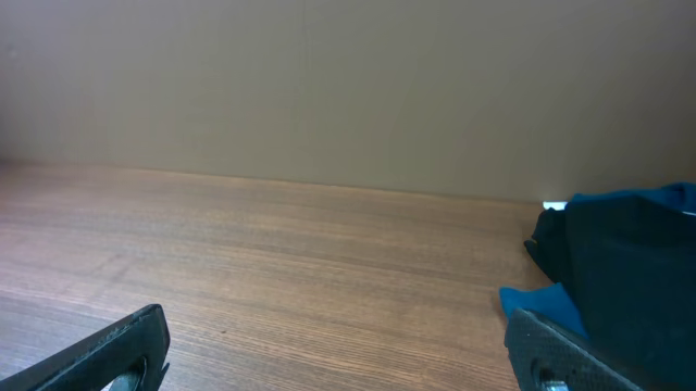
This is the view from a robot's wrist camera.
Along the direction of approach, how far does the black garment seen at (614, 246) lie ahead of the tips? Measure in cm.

25.9 cm

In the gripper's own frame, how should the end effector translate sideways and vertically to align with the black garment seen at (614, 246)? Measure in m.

0.297 m right, 0.141 m down

